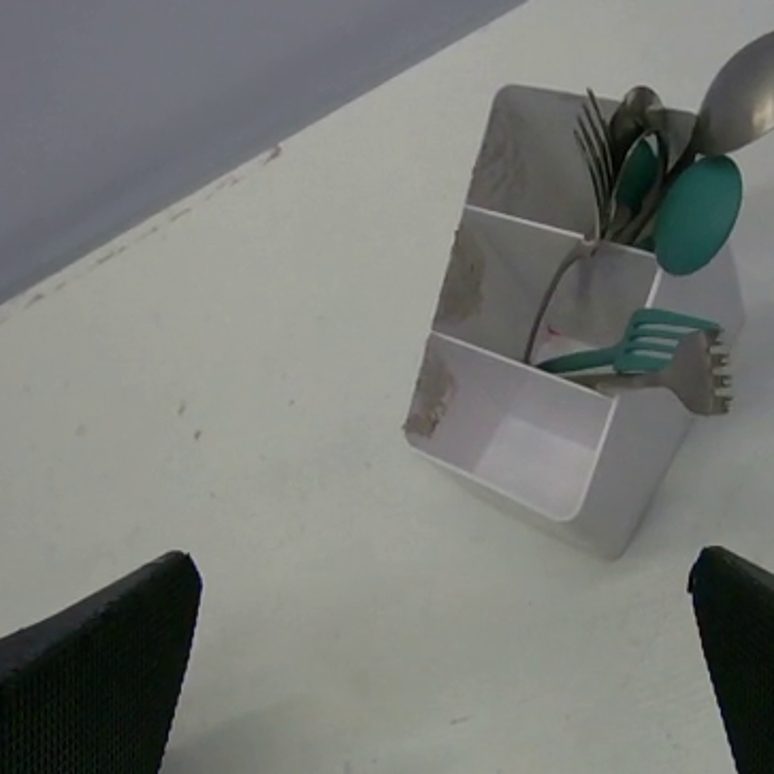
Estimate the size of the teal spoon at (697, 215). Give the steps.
Actual size ≈ 4.1 cm
Edges: (669, 271), (727, 156)
Size in the image = √((727 - 669)² + (271 - 156)²) = 129 px
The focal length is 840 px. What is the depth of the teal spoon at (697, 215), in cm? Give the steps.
Depth = focal length · actual size / size in the image = 840 · 4.1 / 129 = 26.7 cm
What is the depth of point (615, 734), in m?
0.361
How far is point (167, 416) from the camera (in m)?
0.549
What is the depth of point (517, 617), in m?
0.399
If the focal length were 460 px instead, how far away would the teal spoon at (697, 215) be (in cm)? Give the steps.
Depth = focal length · actual size / size in the image = 460 · 4.1 / 129 = 14.6 cm
